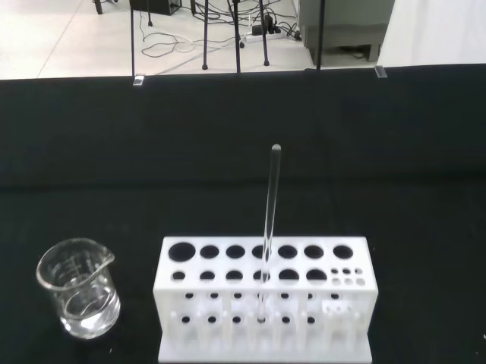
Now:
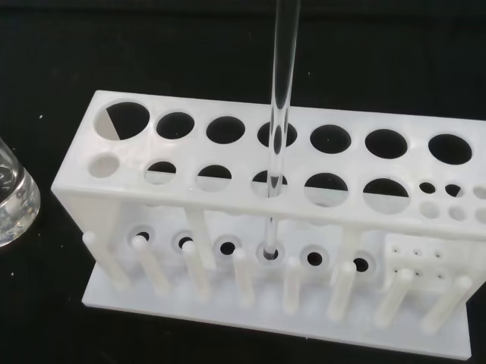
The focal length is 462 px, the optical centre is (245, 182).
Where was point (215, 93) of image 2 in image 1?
[213, 230]
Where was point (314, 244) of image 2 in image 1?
[285, 311]
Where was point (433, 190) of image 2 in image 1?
[337, 272]
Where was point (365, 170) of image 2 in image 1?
[305, 265]
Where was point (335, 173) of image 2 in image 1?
[291, 268]
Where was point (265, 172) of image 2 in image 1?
[259, 271]
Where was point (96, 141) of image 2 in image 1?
[171, 263]
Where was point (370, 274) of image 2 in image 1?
[316, 324]
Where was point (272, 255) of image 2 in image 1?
[262, 320]
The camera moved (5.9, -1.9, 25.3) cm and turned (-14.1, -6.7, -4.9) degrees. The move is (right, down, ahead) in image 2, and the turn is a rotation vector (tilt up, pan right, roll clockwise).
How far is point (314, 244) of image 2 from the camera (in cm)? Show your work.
Same point in image 1: (285, 311)
Lens distortion: small
Corrected for the turn = (285, 311) rotated by (14.1, 6.7, 4.9) degrees = (332, 200)
Shift in y = 200 - 244 = -44 px
Pixels from centre = 200 - 182 = 18 px
Depth = (focal length · move down - pixels from centre · move ahead) / shift = (462 · (-1.9) - 18 · 25.3) / (-44) = (-877.8 - 455.4) / (-44) = -1333.2 / (-44) = 30.3 cm
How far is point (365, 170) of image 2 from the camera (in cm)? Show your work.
Same point in image 1: (305, 265)
Lens distortion: small
Corrected for the turn = (305, 265) rotated by (14.1, 6.7, 4.9) degrees = (357, 158)
Shift in y = 158 - 170 = -12 px
Pixels from centre = 158 - 182 = -24 px
Depth = (focal length · move down - pixels from centre · move ahead) / shift = (462 · (-1.9) - (-24) · 25.3) / (-12) = (-877.8 - (-607.2)) / (-12) = -270.6 / (-12) = 22.6 cm
